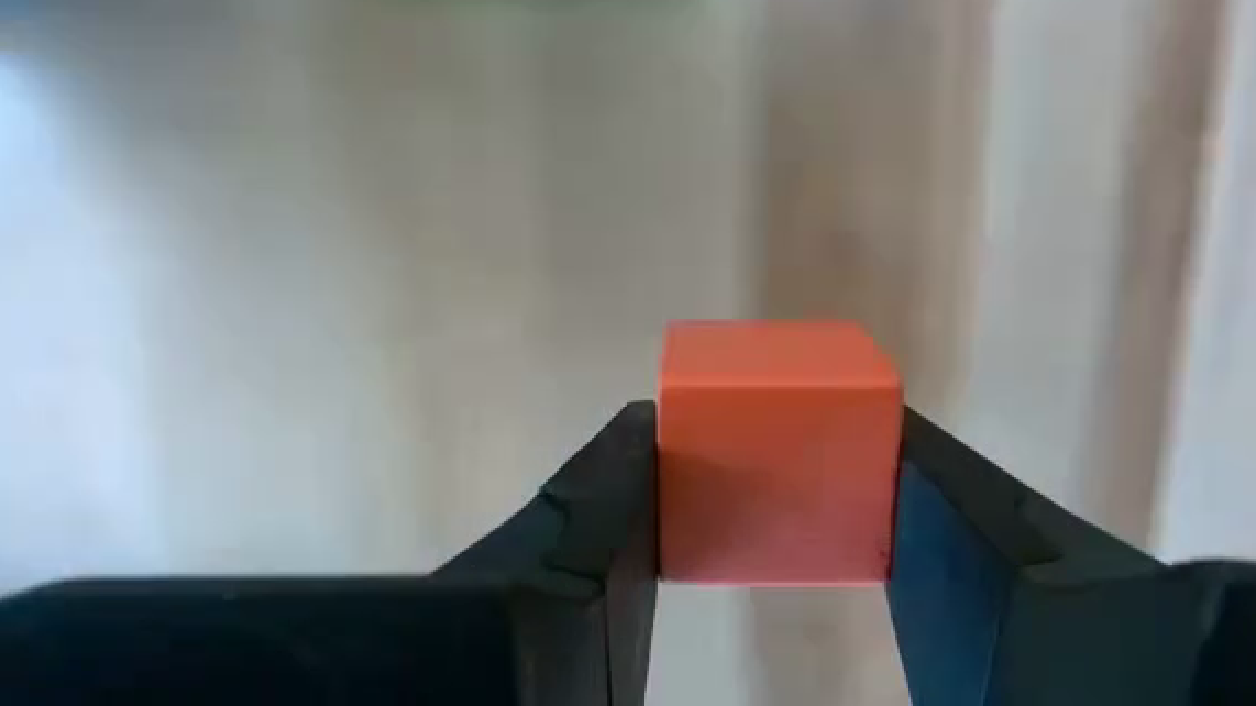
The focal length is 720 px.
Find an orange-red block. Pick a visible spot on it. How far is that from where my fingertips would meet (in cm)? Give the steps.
Where the fingertips would meet: at (768, 441), depth ≈ 11.0 cm
Orange-red block: at (777, 388), depth ≈ 8.9 cm
Ahead = object depth - fingertip depth = 8.9 - 11.0 = -2.1 cm
Right of the fingertips ≈ -0.1 cm
Down from the fingertips ≈ -1.0 cm
Straight-line distance = √(ahead² + right² + down²) = √((-2.1)² + (-0.1)² + (-1.0)²) = 2.3 cm
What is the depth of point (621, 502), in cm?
7.4
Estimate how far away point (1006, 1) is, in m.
0.135
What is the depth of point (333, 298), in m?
0.152
